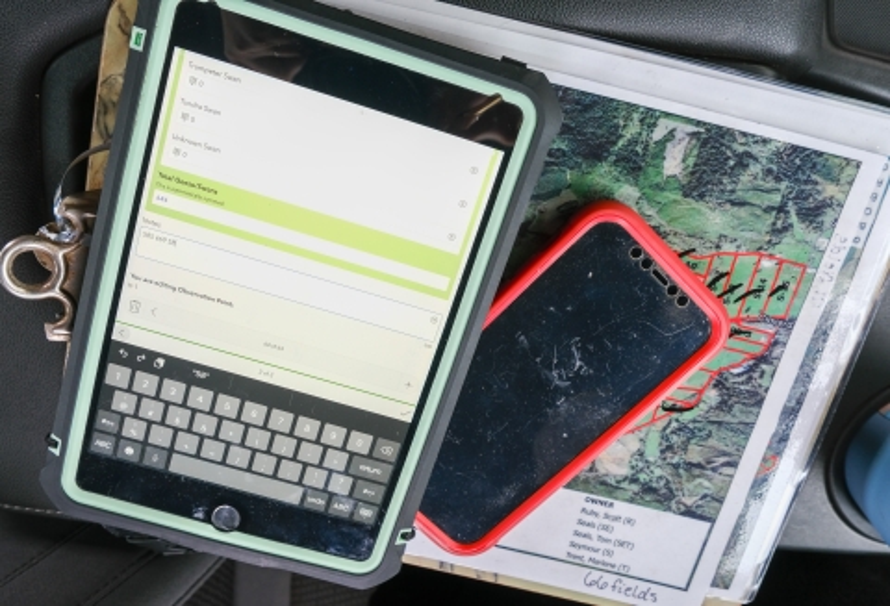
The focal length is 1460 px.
1. Would the smartphone at (566,373) make it through a 92 mm-wide passage?
1. Yes 2. No
1
2. The length of the smartphone at (566,373) is what?
1. 319 mm 2. 152 mm
2
3. The smartphone at (566,373) — depth?
1. 599 mm 2. 130 mm 3. 279 mm 4. 61 mm
1
4. i need the depth for the red phone case at (648,403)
1. 599 mm 2. 298 mm 3. 850 mm 4. 423 mm
1
5. Width across the red phone case at (648,403), please.
1. 141 mm 2. 252 mm 3. 79 mm
3
6. How far away from the viewer does the topographic map at (722,243) sit?
1. 1170 mm 2. 602 mm
2
7. Roughly how long would you say the red phone case at (648,403) is?
1. 147 mm 2. 274 mm
1
